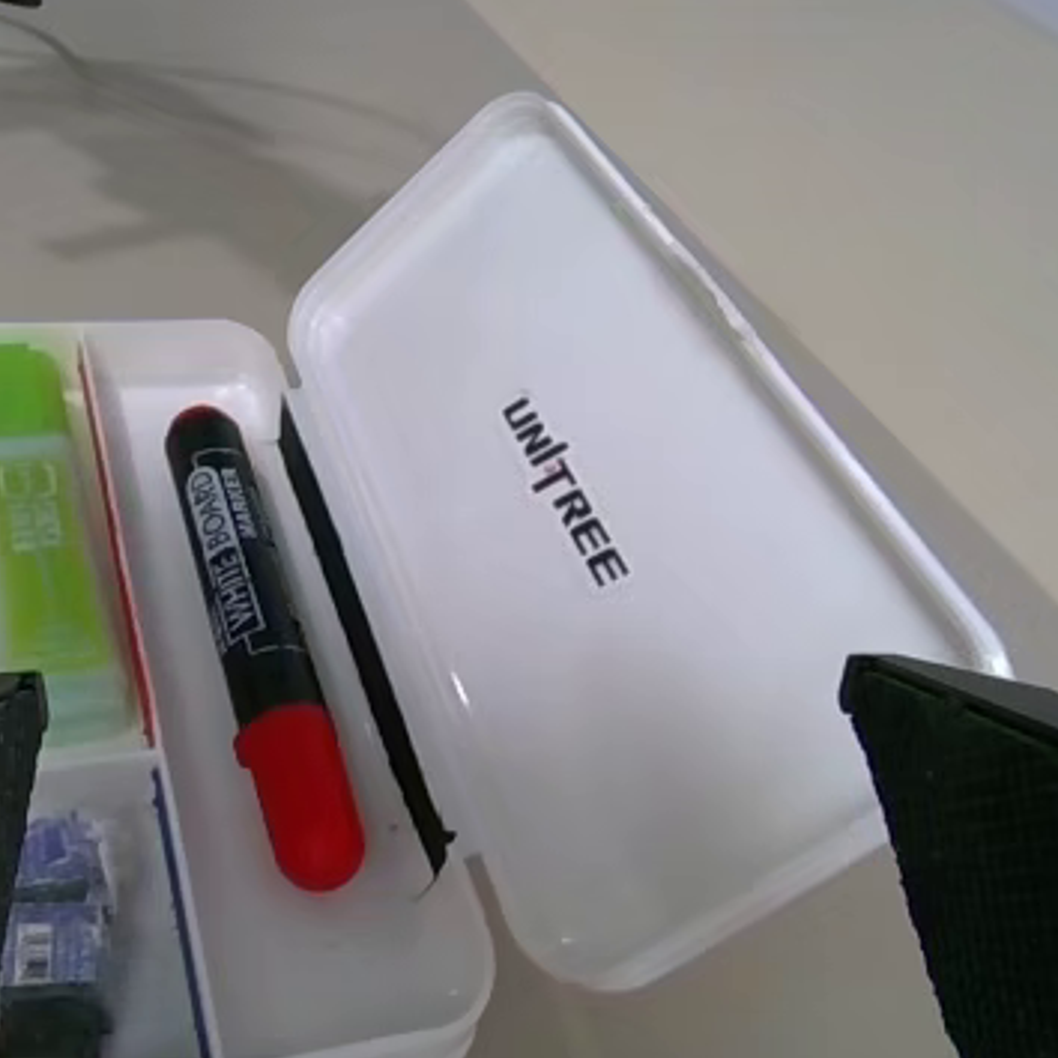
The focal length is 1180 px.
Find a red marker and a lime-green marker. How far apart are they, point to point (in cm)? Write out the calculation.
Red marker: pixel (249, 650), depth: about 23.8 cm
Lime-green marker: pixel (31, 527), depth: about 24.3 cm
Offset in the image plane: about 5.2 cm
Depth offset = 24.3 - 23.8 = 0.5 cm
Straight-line distance = sqrt(offset in the image plane^2 + depth offset^2) = sqrt(5.2^2 + 0.5^2) = 5.2 cm
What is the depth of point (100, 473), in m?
0.279
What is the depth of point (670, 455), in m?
0.205
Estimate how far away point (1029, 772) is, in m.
0.075
